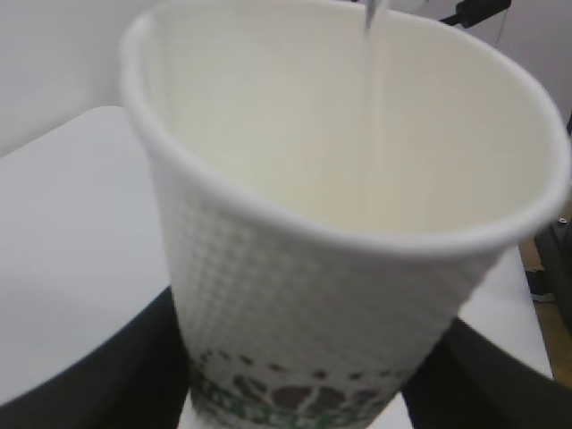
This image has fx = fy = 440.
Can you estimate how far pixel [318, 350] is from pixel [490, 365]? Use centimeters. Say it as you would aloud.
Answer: three centimetres
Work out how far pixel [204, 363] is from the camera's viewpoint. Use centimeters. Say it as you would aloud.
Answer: eight centimetres
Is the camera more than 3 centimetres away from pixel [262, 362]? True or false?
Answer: true
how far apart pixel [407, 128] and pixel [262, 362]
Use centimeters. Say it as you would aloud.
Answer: six centimetres
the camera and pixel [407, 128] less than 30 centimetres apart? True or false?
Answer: true
